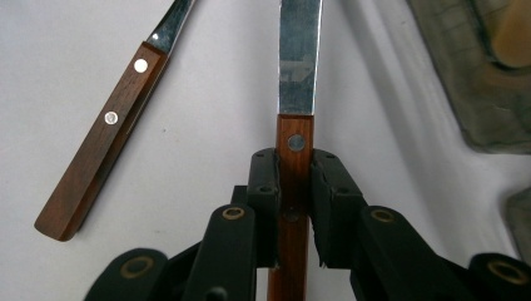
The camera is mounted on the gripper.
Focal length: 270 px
**Question:** how big is the wooden handle seen at (65, 210) lengthwise
**Answer:** It's 3.7 inches long.

**Question:** Please tell me the depth of the knife seen at (293, 93) as seen from the camera.
**Answer:** The depth is 3.3 inches.

**Question:** Report the depth value at the wooden handle seen at (65, 210).
**Answer:** Looks like 4.7 inches.

**Question:** Distance between the wooden handle seen at (65, 210) and the knife seen at (293, 93) please
**Answer:** About 4.4 inches.

